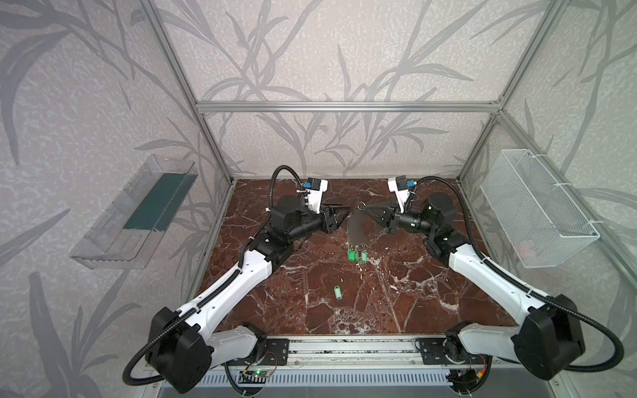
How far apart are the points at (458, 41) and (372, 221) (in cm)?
68.2
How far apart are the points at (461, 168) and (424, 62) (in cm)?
59.4
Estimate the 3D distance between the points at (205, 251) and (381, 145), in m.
0.910
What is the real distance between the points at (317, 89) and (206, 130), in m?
0.499
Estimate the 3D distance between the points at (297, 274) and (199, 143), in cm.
68.6
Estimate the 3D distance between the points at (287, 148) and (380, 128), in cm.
44.0
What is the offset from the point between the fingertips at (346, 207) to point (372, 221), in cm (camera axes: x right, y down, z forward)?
7.1, 3.7, -3.0
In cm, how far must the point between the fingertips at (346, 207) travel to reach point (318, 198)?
10.8
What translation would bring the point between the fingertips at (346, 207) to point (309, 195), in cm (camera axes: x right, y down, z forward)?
-10.0, -3.6, -7.2
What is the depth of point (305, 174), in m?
1.282
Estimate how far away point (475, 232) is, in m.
1.049
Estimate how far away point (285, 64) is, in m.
0.871
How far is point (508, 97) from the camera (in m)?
0.930
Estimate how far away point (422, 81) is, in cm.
92.3
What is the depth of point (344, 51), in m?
0.840
